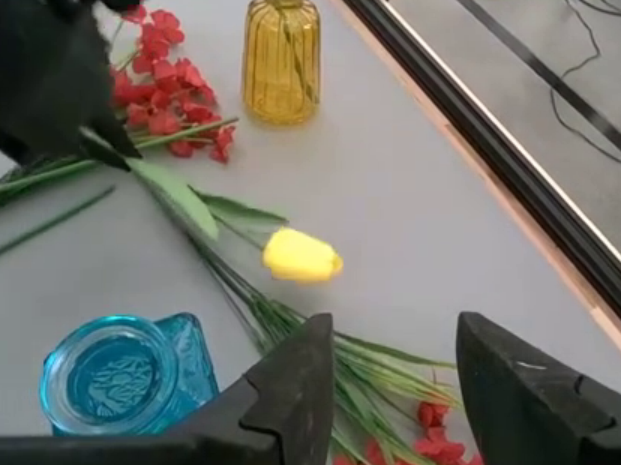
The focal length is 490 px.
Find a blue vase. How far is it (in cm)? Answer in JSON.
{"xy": [126, 375], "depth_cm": 17.8}
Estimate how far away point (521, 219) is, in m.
0.41
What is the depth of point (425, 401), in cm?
30.1
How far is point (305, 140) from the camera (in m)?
0.42
